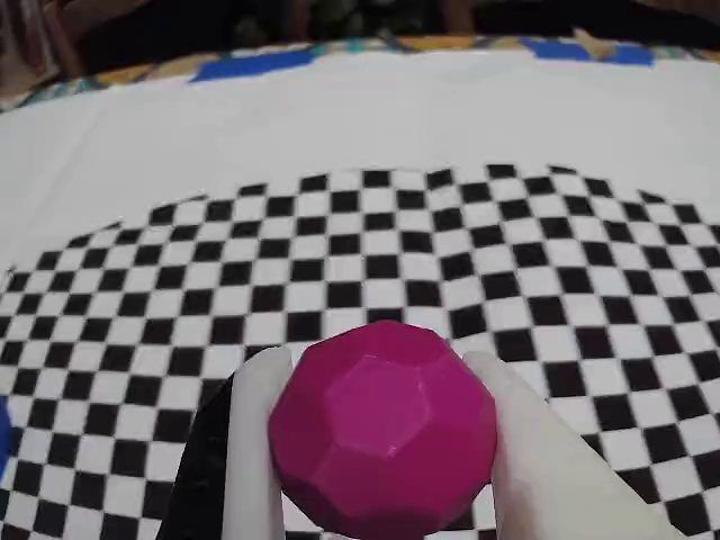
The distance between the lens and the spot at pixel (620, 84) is 49.4cm.
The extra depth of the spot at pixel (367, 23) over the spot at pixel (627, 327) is 66.2cm.
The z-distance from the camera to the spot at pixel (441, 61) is 52.6cm.
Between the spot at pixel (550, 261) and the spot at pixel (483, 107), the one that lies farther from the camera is the spot at pixel (483, 107).
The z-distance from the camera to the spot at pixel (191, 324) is 30.5cm.
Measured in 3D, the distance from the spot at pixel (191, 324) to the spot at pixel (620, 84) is 40.3cm.
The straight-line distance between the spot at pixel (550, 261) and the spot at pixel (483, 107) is 17.9cm.
